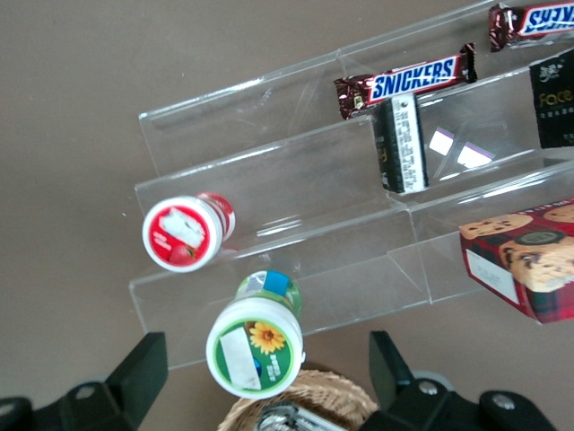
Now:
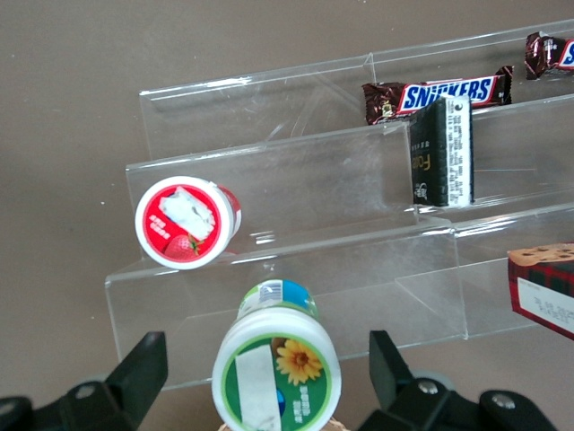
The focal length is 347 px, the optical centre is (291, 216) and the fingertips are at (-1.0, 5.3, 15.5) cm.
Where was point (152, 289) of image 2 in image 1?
[168, 287]
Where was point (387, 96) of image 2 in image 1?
[357, 89]
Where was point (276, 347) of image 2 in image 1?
[248, 328]
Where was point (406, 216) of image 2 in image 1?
[380, 199]
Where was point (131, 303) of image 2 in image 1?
[154, 299]
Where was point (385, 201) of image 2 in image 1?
[360, 188]
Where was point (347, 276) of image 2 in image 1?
[322, 261]
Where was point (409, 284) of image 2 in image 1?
[375, 262]
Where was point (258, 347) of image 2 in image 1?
[236, 329]
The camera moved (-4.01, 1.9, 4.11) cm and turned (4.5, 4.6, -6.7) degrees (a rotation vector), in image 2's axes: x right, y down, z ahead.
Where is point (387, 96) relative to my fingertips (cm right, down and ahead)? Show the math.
Match in image 1: (357, 89)
Lens distortion: small
Without the rotation = (357, 89) rotated by (-4.5, -4.6, 6.7) degrees = (340, 127)
Shift in x = 340 - 387 = -47 px
Pixels from centre = 340 - 291 = 49 px
Depth = (focal length · move right - pixels from centre · move ahead) / shift = (347 · (-4.01) - 49 · 4.11) / (-47) = (-1391.47 - 201.39) / (-47) = -1592.86 / (-47) = 33.9 cm
Right of the camera = (x - centre x) · depth / focal length = (387 - 291) · 33.9 / 347 = 9.4 cm
Down from the camera = (y - centre y) · depth / focal length = (96 - 216) · 33.9 / 347 = -11.7 cm
From the fingertips = (right, down, depth) - fingertips = (9.4, -11.7, 33.9) - (-1.0, 5.3, 15.5) = (10.4, -17.0, 18.4) cm
Between the fingers? no
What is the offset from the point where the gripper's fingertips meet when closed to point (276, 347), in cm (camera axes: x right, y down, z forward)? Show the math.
Match in image 1: (248, 328)
Lens distortion: small
Without the rotation = (248, 328) rotated by (-4.5, -4.6, 6.7) degrees = (203, 353)
Shift in x = 203 - 276 = -73 px
Pixels from centre = 203 - 291 = -88 px
Depth = (focal length · move right - pixels from centre · move ahead) / shift = (347 · (-4.01) - (-88) · 4.11) / (-73) = (-1391.47 - (-361.68)) / (-73) = -1029.79 / (-73) = 14.1 cm
Right of the camera = (x - centre x) · depth / focal length = (276 - 291) · 14.1 / 347 = -0.6 cm
Down from the camera = (y - centre y) · depth / focal length = (347 - 216) · 14.1 / 347 = 5.3 cm
From the fingertips = (right, down, depth) - fingertips = (-0.6, 5.3, 14.1) - (-1.0, 5.3, 15.5) = (0.4, 0.0, -1.4) cm
Between the fingers? yes
